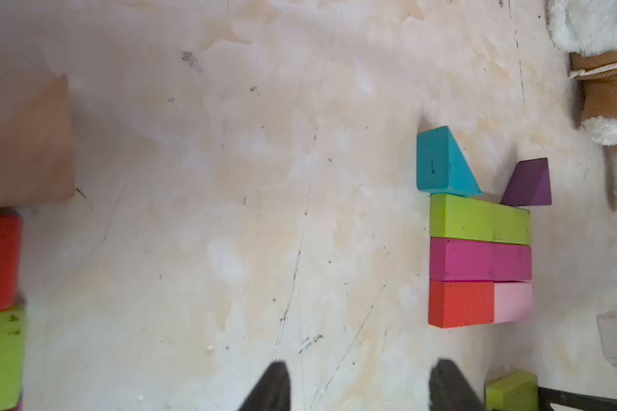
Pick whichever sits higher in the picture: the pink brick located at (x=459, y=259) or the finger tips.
The pink brick located at (x=459, y=259)
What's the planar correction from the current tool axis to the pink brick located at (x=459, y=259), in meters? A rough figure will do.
Right 0.07 m and down 0.08 m
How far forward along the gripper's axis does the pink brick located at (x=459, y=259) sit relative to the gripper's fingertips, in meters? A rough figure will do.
0.15 m
